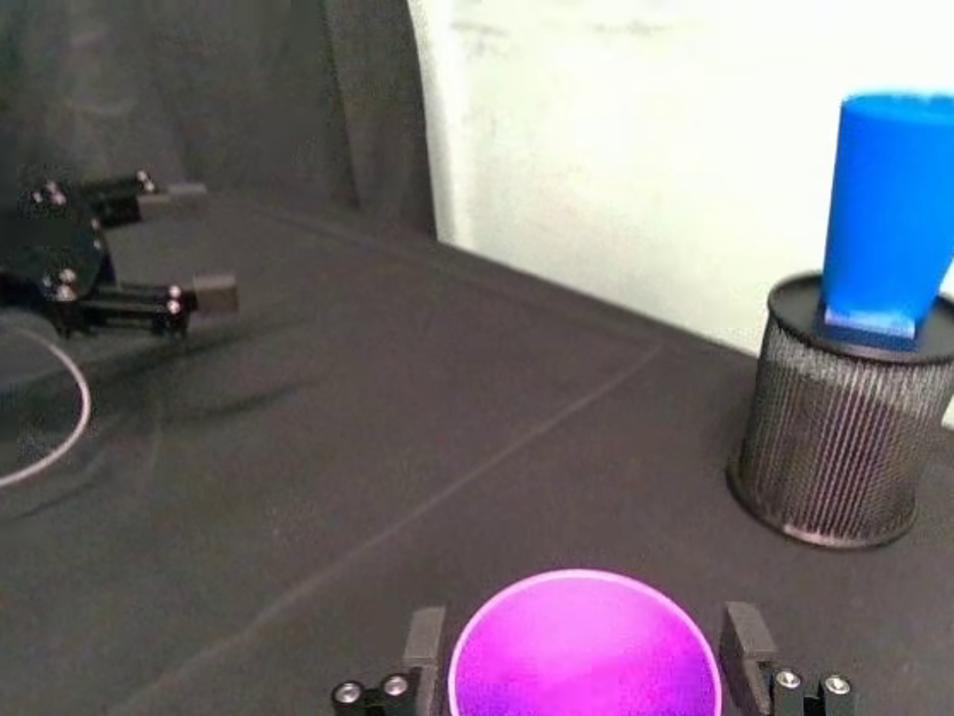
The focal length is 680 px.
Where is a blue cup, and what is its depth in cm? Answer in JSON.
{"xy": [918, 154], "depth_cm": 23.4}
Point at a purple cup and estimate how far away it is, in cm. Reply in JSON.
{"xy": [580, 667], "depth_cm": 17.1}
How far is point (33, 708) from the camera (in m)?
0.238
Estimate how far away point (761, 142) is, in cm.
65.7
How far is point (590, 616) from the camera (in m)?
0.166
